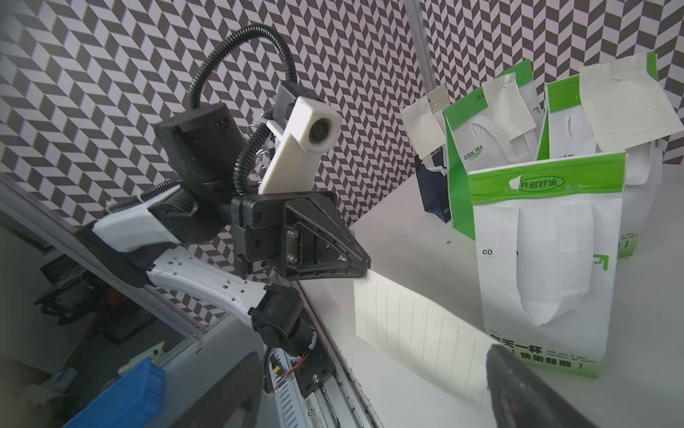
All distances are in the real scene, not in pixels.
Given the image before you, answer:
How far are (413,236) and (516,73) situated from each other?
355mm

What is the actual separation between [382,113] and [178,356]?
2.839ft

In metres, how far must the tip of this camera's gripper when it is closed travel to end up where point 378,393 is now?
0.340

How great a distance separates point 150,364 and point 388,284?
0.722 m

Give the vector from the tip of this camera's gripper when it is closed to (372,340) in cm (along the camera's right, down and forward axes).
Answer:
(0.6, 3.4, 9.1)

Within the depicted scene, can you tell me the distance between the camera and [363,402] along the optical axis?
0.377m

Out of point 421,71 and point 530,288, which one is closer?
point 530,288

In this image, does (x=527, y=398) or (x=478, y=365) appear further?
(x=478, y=365)

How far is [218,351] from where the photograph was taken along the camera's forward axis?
1.893 feet

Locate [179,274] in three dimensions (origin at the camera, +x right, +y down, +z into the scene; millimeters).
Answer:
(-286, 78, 381)

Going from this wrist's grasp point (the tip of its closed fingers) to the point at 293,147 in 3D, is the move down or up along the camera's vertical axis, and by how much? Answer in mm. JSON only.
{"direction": "up", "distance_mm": 107}

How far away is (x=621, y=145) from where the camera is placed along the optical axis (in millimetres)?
272

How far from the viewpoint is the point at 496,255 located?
0.849 ft

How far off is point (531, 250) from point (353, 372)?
0.328m

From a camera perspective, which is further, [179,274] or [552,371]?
[179,274]

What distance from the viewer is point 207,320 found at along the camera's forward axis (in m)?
0.649

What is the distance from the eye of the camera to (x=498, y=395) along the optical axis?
3.20 inches

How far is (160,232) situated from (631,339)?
1.995ft

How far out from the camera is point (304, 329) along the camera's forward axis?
0.454 metres

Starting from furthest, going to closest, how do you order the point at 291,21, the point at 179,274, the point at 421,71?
the point at 421,71
the point at 291,21
the point at 179,274

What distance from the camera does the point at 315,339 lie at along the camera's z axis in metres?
0.474

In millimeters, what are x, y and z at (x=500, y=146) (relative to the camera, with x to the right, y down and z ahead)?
(250, -125, 420)

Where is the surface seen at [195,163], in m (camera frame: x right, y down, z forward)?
(-0.146, -0.050, 0.213)

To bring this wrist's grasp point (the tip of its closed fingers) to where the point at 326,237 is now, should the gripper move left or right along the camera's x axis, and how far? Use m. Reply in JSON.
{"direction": "left", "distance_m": 0.028}

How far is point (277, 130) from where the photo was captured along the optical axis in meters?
0.186

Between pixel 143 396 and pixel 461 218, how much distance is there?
0.775 meters

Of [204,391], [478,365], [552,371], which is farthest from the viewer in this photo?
[204,391]
